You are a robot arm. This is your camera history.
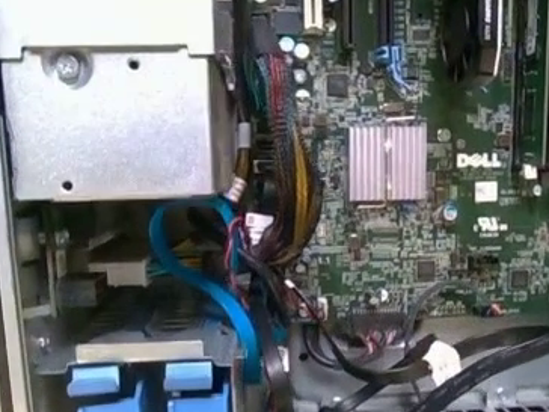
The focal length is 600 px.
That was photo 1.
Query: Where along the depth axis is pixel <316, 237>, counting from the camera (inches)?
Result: It's 13.4 inches away.
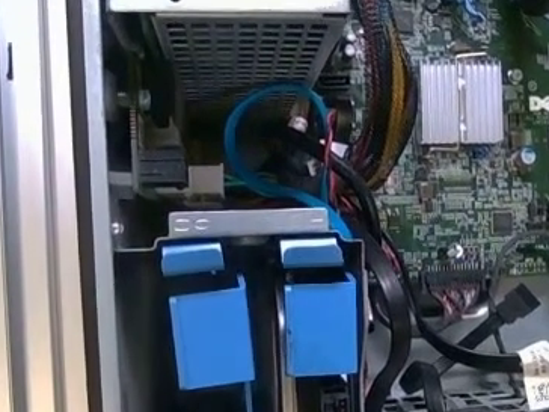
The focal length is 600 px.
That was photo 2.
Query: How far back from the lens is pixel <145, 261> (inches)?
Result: Its depth is about 6.6 inches.
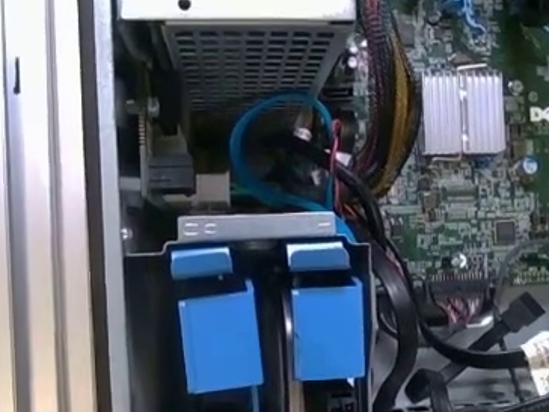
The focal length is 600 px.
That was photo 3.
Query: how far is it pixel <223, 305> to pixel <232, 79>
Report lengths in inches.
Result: They're about 3.3 inches apart.
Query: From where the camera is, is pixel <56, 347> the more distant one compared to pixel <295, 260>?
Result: yes
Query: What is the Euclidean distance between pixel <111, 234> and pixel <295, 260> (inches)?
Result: Somewhere around 1.9 inches.
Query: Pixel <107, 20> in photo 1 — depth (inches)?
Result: About 7.4 inches from the camera.
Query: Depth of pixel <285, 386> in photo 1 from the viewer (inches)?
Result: Around 9.5 inches.
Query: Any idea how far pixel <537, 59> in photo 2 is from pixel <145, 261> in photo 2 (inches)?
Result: Estimated: 9.8 inches.
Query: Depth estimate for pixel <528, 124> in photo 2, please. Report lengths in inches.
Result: It's 12.4 inches away.
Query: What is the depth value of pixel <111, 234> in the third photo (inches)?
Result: Roughly 5.9 inches from the viewpoint.
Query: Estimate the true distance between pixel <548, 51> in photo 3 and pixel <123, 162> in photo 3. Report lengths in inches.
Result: The distance is about 10.0 inches.
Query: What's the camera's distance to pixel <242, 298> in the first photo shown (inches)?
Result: The depth is 10.2 inches.
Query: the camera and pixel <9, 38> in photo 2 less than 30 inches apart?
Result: yes
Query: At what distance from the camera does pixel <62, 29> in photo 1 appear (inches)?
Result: 7.4 inches, roughly.
